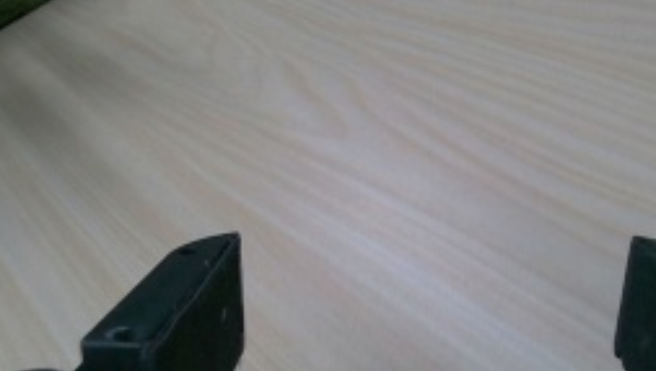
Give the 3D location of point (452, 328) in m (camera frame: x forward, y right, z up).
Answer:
(0.165, 0.038, -0.043)

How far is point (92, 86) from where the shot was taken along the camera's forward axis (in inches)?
12.33

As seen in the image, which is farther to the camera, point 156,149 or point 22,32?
point 22,32

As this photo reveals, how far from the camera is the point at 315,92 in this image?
26.0cm

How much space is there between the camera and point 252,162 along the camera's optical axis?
0.239 m

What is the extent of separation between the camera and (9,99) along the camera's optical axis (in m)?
0.327

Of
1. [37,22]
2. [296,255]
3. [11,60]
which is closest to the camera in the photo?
[296,255]

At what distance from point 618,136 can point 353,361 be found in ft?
0.408

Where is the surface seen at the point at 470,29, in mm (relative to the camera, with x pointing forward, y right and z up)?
(262, 67, 72)

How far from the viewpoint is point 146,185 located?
0.248 metres

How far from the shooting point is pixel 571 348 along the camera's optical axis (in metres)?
0.151

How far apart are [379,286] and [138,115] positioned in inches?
6.39

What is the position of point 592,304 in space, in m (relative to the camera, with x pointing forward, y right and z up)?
(0.158, 0.078, -0.035)

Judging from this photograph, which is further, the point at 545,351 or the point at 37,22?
the point at 37,22

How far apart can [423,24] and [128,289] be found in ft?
0.582

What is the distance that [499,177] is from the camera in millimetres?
199

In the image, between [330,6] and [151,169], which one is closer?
[151,169]

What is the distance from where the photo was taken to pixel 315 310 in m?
0.183

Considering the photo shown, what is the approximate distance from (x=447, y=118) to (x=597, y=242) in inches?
3.17

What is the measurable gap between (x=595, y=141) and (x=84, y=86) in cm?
25.6

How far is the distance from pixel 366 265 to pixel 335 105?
8.7cm

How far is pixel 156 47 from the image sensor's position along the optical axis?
324 millimetres

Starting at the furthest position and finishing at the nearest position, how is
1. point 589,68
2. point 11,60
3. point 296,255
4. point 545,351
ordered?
point 11,60 → point 589,68 → point 296,255 → point 545,351
